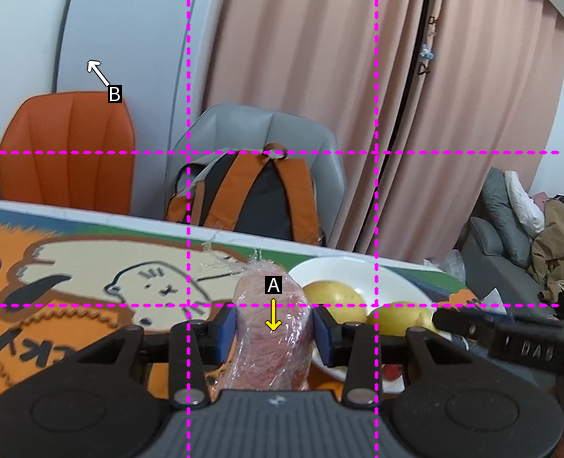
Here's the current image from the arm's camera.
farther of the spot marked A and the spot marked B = the spot marked B
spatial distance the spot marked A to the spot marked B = 1069 millimeters
